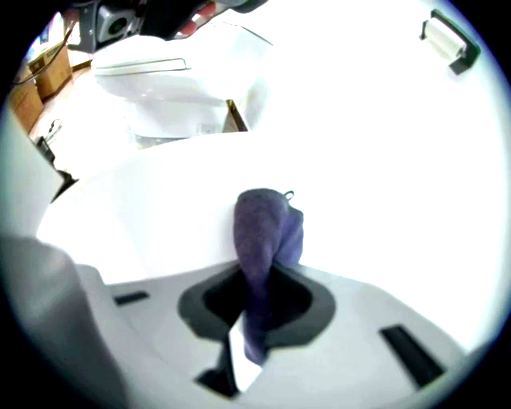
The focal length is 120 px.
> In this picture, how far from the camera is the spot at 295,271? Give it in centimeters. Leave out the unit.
8
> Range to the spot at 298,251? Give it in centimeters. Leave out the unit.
12
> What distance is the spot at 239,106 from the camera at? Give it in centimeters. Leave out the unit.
76
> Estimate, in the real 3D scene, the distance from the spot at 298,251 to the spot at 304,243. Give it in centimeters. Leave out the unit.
3
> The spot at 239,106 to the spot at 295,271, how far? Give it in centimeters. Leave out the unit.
103
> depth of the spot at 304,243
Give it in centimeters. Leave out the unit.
15
